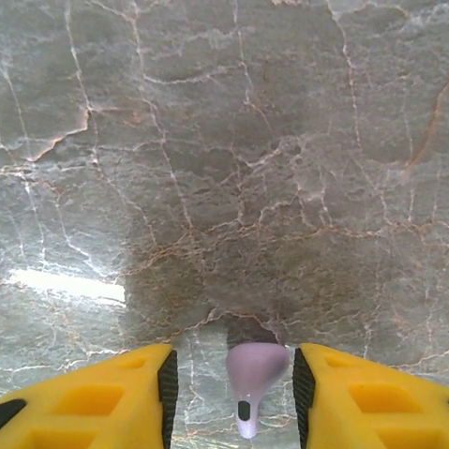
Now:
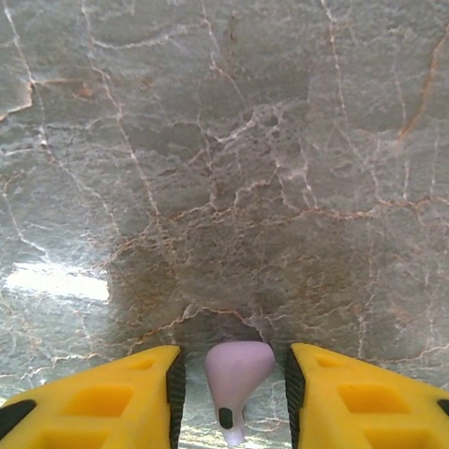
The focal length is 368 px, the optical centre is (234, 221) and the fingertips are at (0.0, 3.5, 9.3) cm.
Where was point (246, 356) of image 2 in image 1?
[262, 357]
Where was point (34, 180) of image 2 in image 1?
[84, 193]
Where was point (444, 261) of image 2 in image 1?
[443, 278]
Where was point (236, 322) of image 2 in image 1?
[255, 326]
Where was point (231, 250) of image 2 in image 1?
[254, 261]
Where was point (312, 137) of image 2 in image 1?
[330, 165]
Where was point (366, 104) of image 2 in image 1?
[378, 138]
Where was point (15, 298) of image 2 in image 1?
[59, 297]
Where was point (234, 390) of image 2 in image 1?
[251, 387]
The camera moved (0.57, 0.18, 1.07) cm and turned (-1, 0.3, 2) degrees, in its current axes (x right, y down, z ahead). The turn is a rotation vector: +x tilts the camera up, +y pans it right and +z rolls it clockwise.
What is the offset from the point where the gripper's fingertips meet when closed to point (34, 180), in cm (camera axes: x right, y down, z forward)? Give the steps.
Same point in image 1: (84, 193)
Lens distortion: small
With the camera's turn undone = (84, 193) rotated by (1, -0.3, -2) degrees = (81, 192)
Parallax in x = 81 - 34 = 47 px
Pixels from centre = 81 - 234 = -153 px
Depth = (focal length × move right - pixels from centre × move ahead) / parallax = (368 × 0.57 - (-153) × 1.07) / 47 = (209.76 - (-163.71)) / 47 = 373.47 / 47 = 7.9 cm
Right of the camera = (x - centre x) × depth / focal length = (34 - 234) × 7.9 / 368 = -4.3 cm
Down from the camera = (y - centre y) × depth / focal length = (180 - 221) × 7.9 / 368 = -0.9 cm
Offset = (right, down, depth) - fingertips = (-4.3, -0.9, 7.9) - (0.0, 3.5, 9.3) = (-4.3, -4.4, -1.4) cm
Is that point where the fingertips would close? no
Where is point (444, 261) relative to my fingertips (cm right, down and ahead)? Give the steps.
Same point in image 1: (443, 278)
Lens distortion: small
With the camera's turn undone = (443, 278) rotated by (1, -0.3, -2) degrees = (442, 264)
Parallax in y = 264 - 261 = 3 px, too small to triangulate
Depth by eye ≈ 8.4 cm
Right of the camera = (x - centre x) × depth / focal length = (444 - 234) × 8.4 / 368 = 4.8 cm
Down from the camera = (y - centre y) × depth / focal length = (261 - 221) × 8.4 / 368 = 0.9 cm
Offset = (right, down, depth) - fingertips = (4.8, 0.9, 8.4) - (0.0, 3.5, 9.3) = (4.8, -2.6, -0.9) cm
Is that point where the fingertips would close? no
